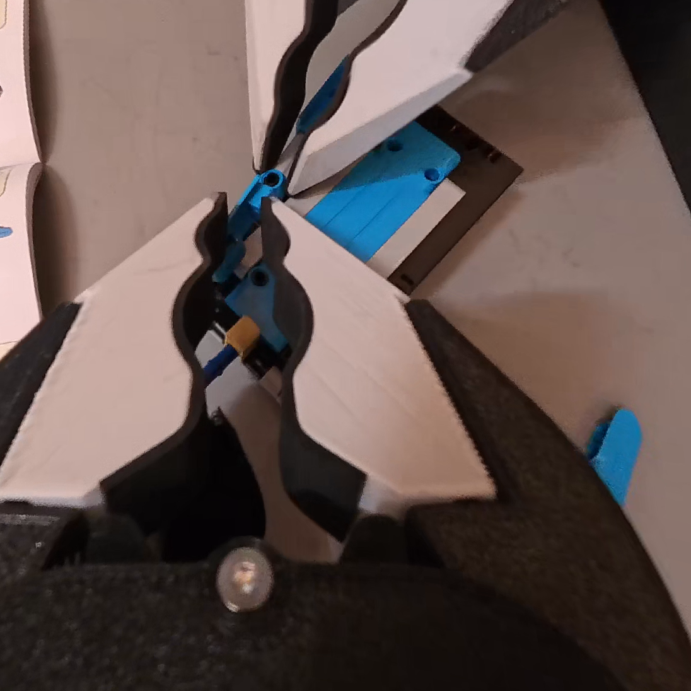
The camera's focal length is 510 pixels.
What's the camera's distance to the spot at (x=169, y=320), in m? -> 0.086m
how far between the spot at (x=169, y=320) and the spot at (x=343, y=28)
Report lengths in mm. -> 194mm
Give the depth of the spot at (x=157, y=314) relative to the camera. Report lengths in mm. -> 87mm
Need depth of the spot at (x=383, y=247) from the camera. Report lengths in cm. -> 15.9cm
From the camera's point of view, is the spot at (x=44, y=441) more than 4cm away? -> yep
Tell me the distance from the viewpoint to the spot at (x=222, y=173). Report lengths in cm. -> 19.4cm
